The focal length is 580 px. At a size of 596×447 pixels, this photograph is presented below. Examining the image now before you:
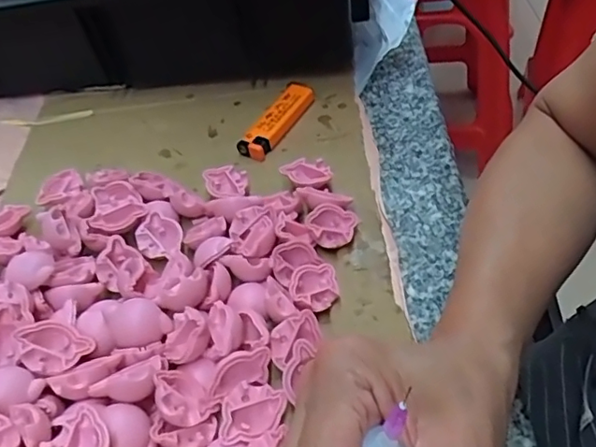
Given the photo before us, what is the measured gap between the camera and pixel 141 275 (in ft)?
1.171

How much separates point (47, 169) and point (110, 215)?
4.76 inches

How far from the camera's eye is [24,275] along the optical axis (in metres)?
0.335

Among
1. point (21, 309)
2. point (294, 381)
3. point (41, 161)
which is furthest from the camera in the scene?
point (41, 161)

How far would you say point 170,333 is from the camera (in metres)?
0.321

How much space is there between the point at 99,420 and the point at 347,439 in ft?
0.404

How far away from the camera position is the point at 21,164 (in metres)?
0.466

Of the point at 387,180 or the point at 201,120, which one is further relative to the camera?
the point at 201,120

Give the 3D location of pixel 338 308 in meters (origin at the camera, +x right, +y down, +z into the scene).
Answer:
(0.024, 0.049, 0.338)

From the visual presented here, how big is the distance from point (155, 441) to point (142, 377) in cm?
3.0

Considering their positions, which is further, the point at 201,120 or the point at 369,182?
the point at 201,120

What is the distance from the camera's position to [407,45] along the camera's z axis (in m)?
0.530

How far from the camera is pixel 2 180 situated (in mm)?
469

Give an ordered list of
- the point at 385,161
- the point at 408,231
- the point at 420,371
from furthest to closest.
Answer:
the point at 385,161 > the point at 408,231 > the point at 420,371

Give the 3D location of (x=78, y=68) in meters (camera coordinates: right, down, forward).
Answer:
(-0.204, -0.144, 0.554)

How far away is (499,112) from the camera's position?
145.3cm

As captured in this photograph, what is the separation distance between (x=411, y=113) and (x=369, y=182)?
3.52 inches

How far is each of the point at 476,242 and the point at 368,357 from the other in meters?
0.132

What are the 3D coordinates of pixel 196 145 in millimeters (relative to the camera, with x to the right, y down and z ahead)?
(-80, -61, 462)

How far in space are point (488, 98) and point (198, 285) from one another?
1266 mm

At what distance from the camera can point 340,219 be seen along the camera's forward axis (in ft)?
1.232

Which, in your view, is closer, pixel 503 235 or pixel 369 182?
pixel 503 235

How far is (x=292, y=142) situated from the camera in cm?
45.2
